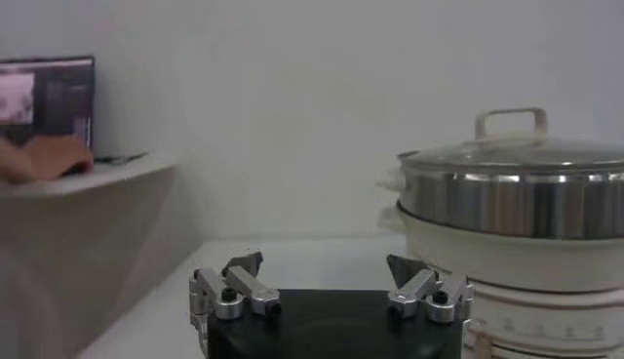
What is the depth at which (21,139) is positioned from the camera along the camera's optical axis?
742mm

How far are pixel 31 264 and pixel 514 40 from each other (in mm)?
1330

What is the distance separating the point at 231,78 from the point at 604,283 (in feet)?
2.425

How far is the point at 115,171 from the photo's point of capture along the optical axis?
614 millimetres

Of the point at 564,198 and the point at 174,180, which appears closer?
the point at 564,198

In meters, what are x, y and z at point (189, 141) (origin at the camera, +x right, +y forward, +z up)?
(-0.306, 0.790, 0.096)

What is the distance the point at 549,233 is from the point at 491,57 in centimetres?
53.1

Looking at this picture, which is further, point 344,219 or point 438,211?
point 344,219

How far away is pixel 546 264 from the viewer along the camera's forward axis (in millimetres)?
311

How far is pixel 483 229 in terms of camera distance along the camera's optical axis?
33.1 centimetres

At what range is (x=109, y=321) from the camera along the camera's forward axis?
87.3 cm

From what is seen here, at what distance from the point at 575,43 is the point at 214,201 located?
87.5 centimetres

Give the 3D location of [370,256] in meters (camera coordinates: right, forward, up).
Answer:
(0.117, 0.654, -0.153)

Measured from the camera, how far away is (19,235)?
0.869 metres

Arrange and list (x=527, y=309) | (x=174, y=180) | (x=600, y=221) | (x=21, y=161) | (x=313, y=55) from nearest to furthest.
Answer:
(x=600, y=221) → (x=527, y=309) → (x=21, y=161) → (x=313, y=55) → (x=174, y=180)

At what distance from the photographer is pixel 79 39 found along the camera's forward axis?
2.553ft

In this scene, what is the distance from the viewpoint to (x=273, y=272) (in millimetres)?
610

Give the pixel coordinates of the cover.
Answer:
[517,151]

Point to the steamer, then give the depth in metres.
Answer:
[512, 235], 0.316 metres
